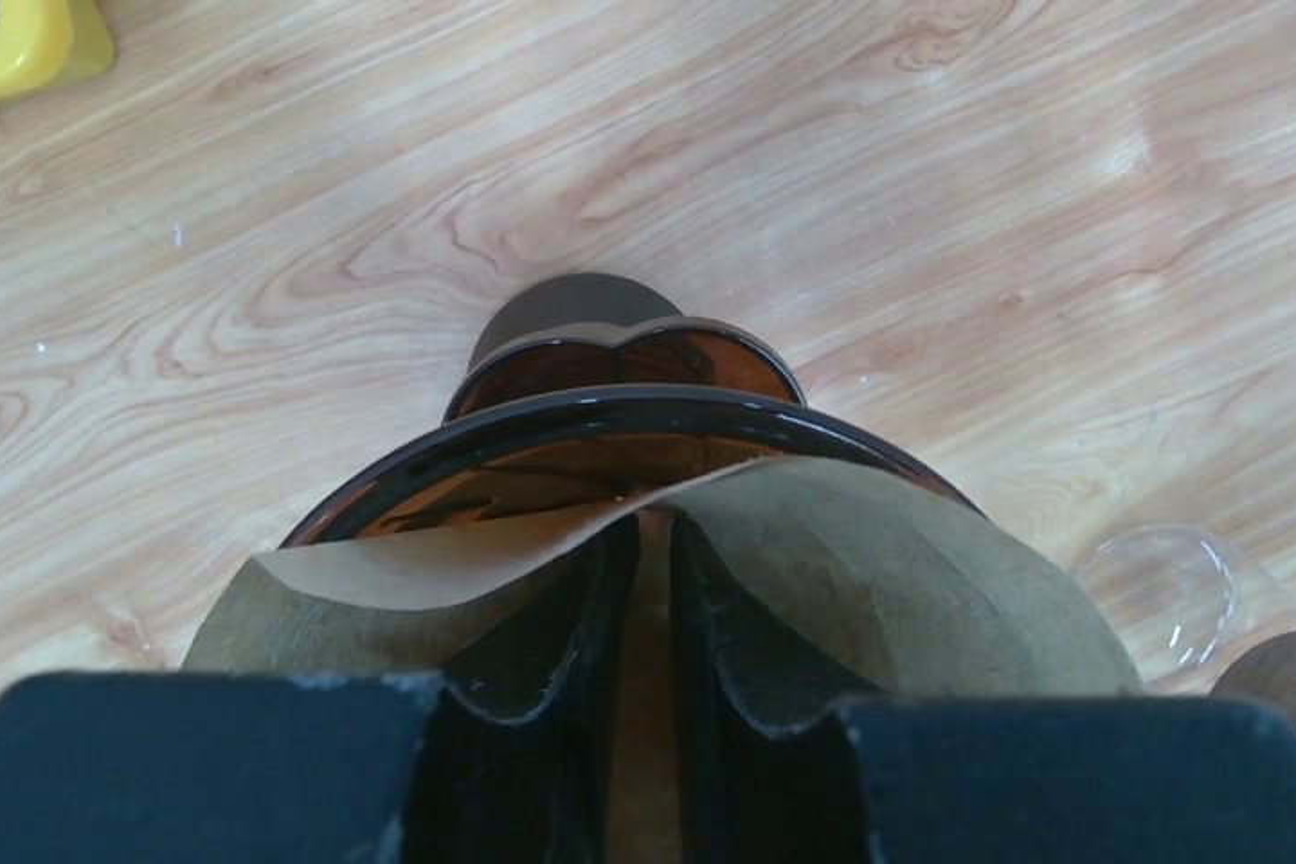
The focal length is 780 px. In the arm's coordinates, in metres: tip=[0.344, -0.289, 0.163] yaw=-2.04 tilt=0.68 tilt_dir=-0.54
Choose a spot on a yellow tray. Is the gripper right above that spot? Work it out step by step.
Yellow tray: at (42, 49)
Spot straight below the gripper: (620, 402)
Error right in the picture ≈ -0.151 m
Error up in the picture ≈ 0.102 m
Picture right, in the arm's axes = (cos(yaw), sin(yaw)) = (cos(-2.04), sin(-2.04)) = (-0.452, -0.892)
Picture up, in the arm's axes = (-sin(yaw), cos(yaw)) = (0.892, -0.452)
Move = error right · picture right + error up · picture up = -0.151 · (-0.452, -0.892) + 0.102 · (0.892, -0.452) = (0.159, 0.089) m
Target = tip + move = (0.344, -0.289) + (0.159, 0.089) = (0.503, -0.200) m
Distance to move = √(0.159² + 0.089²) = 0.182 m
Lined up (within 0.02 m)? 0.182 ≥ 0.02, so no
